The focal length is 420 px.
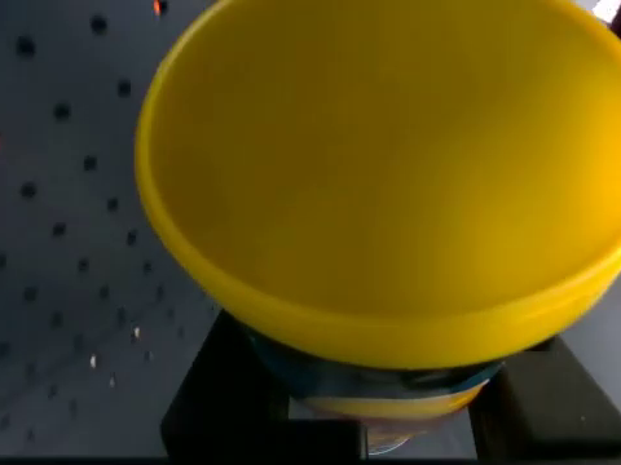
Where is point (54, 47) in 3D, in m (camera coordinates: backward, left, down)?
(-0.183, 0.106, -0.077)

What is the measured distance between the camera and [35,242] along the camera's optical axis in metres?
0.216

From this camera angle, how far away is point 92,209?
22.6cm

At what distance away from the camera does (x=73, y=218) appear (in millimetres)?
222

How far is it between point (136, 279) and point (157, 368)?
0.071 metres

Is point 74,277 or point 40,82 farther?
point 74,277

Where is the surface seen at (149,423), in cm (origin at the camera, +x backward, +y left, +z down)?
(-26.8, 10.1, 12.0)

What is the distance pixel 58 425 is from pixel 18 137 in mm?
187

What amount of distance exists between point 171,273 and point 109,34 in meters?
0.144

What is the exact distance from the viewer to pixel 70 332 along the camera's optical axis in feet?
0.833

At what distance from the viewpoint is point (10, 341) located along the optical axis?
234 millimetres

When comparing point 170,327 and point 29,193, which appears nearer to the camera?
point 29,193

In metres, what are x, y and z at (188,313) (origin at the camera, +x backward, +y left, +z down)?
(-0.305, 0.087, 0.058)

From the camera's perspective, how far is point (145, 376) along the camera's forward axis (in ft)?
0.952

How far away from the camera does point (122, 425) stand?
0.268 metres

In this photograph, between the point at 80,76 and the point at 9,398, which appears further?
the point at 9,398

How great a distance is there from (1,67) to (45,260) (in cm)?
9.5

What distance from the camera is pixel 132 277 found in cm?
26.2

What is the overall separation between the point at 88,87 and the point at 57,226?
2.92 inches

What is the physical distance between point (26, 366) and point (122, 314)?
0.180 ft

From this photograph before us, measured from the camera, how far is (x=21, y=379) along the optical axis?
0.248m
